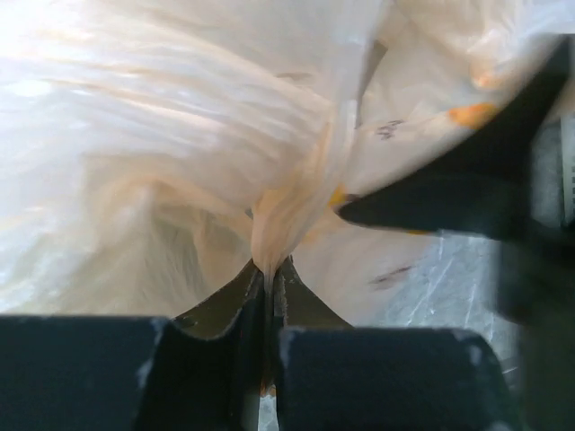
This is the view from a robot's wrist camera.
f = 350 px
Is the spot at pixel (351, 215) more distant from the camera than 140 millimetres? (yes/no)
Yes.
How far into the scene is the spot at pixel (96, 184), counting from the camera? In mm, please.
211 millimetres.
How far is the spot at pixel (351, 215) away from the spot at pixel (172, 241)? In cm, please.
12.0 centimetres.
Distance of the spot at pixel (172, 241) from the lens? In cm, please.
22.9 centimetres.
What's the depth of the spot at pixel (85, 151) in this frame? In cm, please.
20.9 centimetres.
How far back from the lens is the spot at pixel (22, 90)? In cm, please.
20.1 centimetres.
